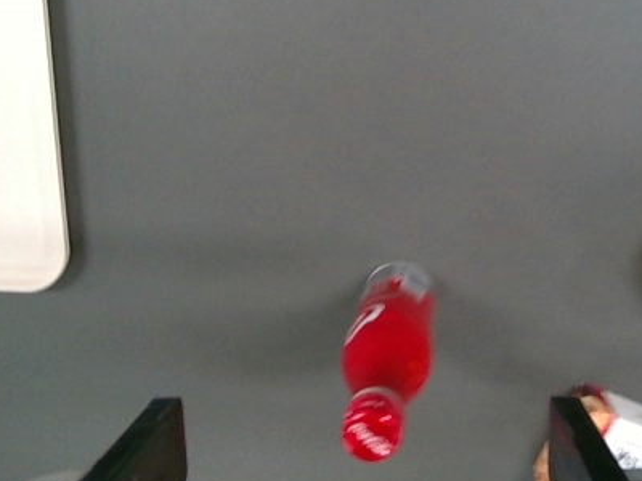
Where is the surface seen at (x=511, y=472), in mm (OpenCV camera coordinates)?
(152, 185, 490)

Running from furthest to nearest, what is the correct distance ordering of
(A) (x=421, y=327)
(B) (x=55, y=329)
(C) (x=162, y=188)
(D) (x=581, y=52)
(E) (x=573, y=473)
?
(B) (x=55, y=329) > (C) (x=162, y=188) > (D) (x=581, y=52) > (A) (x=421, y=327) > (E) (x=573, y=473)

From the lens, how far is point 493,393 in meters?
0.474

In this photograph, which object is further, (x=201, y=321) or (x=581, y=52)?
(x=201, y=321)

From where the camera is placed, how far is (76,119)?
0.468 metres

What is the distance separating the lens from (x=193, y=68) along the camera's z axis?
444mm

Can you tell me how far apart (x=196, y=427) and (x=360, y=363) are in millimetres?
230

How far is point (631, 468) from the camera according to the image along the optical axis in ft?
1.399

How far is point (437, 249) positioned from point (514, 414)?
0.147m

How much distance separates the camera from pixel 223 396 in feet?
1.674

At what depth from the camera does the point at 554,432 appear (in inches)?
5.16

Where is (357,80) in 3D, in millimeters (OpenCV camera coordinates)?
(26, -112, 428)

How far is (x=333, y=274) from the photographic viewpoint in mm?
469

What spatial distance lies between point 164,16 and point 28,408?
0.333 m

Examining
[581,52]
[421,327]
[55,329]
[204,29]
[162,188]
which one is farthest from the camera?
[55,329]

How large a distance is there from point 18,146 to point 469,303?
35.2 centimetres

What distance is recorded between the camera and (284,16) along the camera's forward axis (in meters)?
0.424

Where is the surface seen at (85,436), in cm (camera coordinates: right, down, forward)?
(-18.8, 15.9, 53.9)

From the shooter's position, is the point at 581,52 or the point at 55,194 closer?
the point at 581,52

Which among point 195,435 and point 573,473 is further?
point 195,435

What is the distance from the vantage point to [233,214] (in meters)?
0.468

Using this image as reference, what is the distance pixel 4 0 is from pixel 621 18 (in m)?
0.429

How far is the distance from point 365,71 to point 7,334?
350mm
